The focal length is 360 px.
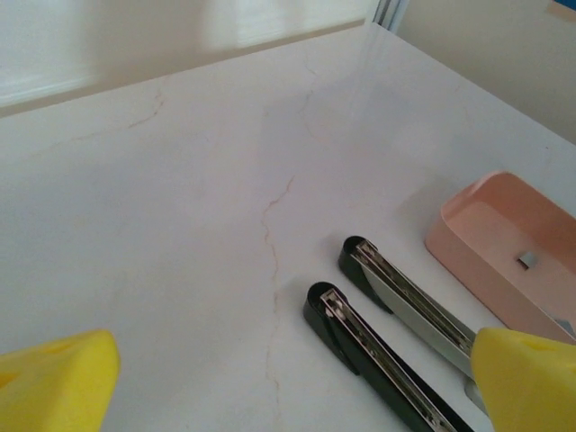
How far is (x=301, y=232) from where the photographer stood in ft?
1.050

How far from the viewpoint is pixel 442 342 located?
0.840ft

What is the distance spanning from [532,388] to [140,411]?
216 mm

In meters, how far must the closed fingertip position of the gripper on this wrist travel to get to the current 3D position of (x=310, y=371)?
0.171

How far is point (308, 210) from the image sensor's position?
0.338 m

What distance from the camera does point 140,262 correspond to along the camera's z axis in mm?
273

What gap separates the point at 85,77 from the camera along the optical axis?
38.2 cm

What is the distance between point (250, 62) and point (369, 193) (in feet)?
0.840

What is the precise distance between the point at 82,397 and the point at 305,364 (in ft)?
0.622

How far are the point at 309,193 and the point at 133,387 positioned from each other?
0.717 ft

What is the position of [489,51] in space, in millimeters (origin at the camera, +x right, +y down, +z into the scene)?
(339, -277, 592)

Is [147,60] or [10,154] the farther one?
[147,60]

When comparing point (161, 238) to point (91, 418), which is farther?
point (161, 238)

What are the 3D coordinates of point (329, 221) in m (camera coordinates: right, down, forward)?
(0.039, 0.006, 0.334)

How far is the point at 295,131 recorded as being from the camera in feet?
1.338

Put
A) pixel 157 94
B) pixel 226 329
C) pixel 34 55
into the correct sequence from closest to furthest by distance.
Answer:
pixel 226 329
pixel 34 55
pixel 157 94

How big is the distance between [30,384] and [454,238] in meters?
0.300

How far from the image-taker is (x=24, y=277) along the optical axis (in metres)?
0.249

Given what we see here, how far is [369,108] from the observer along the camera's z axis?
46.8 centimetres

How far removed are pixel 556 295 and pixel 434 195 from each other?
5.73 inches

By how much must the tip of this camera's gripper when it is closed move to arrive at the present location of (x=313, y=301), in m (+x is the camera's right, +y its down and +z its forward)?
(0.016, 0.026, 0.158)

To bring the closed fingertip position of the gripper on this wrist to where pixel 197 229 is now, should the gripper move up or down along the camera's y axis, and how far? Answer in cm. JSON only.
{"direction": "up", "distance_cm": 2.3}

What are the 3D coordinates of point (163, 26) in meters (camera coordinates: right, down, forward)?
(-0.144, -0.218, 0.404)

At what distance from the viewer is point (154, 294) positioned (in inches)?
10.21

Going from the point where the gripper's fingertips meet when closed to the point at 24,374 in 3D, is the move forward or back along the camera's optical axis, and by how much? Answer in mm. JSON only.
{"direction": "back", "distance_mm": 25}

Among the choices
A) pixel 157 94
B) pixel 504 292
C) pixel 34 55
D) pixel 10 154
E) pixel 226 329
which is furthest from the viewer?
pixel 157 94
